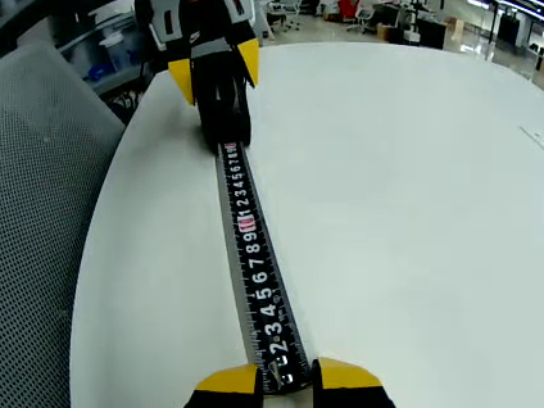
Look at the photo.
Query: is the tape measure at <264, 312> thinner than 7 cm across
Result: yes
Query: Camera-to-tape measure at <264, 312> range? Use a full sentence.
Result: The z-distance from the camera to the tape measure at <264, 312> is 13 cm.
